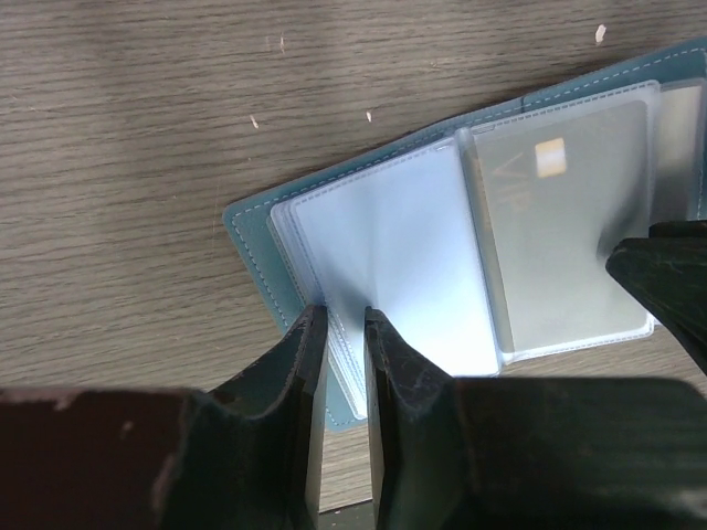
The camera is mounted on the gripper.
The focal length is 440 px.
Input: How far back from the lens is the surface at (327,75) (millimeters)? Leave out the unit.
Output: 126
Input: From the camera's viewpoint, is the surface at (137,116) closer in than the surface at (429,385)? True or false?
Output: false
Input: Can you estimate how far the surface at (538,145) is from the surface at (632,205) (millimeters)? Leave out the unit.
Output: 38
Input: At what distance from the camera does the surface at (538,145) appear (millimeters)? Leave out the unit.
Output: 133
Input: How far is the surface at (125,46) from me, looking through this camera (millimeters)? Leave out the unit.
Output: 112
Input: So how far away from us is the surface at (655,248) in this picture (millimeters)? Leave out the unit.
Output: 127
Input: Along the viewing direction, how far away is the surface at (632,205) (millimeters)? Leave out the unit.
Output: 139
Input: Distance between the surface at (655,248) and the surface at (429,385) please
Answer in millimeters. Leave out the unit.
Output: 92
